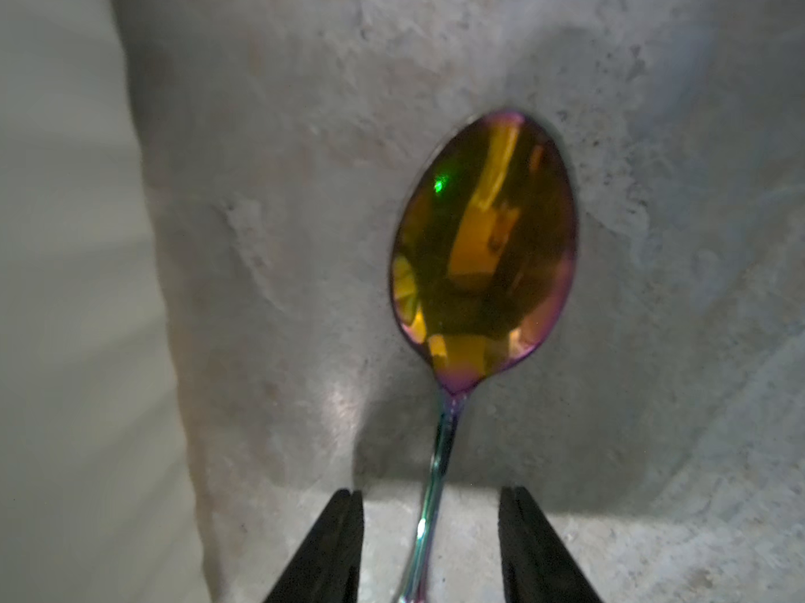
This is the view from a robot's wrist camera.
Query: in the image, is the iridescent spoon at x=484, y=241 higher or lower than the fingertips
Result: higher
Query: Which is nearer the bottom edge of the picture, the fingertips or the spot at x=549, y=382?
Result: the fingertips
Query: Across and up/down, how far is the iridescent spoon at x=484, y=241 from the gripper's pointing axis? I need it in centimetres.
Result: right 1.2 centimetres / up 6.2 centimetres
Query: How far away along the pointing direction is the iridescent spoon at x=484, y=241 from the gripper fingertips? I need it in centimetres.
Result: 1.0 centimetres
